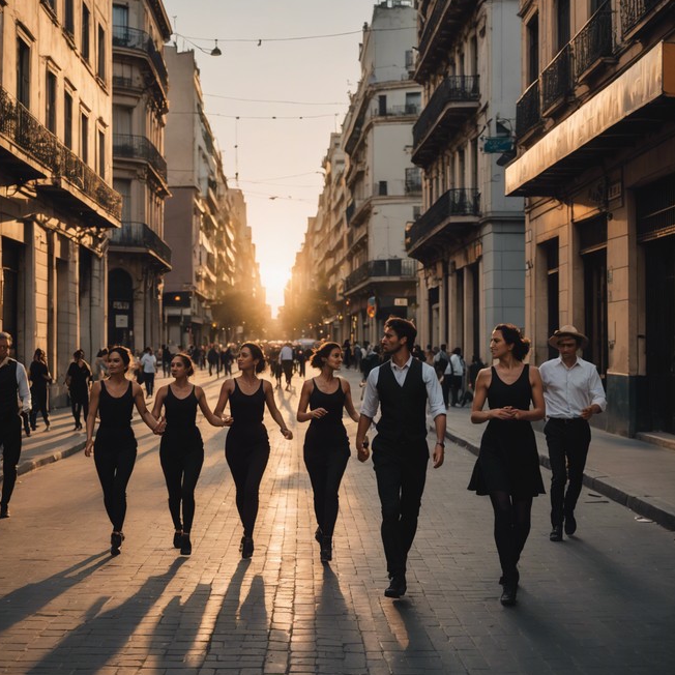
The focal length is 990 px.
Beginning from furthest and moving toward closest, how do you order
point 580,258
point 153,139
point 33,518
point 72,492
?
1. point 153,139
2. point 580,258
3. point 72,492
4. point 33,518

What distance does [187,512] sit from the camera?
801 centimetres

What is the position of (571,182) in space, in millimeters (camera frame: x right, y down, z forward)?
(4758, -3142, 20086)

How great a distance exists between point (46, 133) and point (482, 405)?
59.0 ft

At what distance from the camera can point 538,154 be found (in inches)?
744

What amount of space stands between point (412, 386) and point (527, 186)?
14.7m

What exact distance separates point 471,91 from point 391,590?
2643cm

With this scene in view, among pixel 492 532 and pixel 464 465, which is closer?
pixel 492 532

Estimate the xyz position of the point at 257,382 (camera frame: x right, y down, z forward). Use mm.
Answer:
(-668, 375, 8213)

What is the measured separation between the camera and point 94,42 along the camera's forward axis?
29839 millimetres

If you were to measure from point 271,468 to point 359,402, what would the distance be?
51.5 feet

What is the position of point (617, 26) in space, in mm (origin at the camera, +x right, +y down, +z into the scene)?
(4792, -5325, 16913)

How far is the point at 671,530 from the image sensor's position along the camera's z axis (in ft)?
29.7

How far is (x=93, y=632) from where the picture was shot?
5577mm

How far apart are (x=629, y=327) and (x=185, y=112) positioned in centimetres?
5589

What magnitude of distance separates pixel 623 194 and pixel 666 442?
450 centimetres

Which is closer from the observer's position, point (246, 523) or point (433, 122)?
point (246, 523)

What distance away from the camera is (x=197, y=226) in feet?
233

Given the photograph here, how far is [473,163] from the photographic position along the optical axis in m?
31.5

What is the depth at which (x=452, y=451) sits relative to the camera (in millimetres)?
16430

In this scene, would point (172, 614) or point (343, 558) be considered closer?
point (172, 614)

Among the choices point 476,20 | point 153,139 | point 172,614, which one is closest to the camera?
point 172,614

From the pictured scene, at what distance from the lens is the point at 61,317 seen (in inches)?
1031
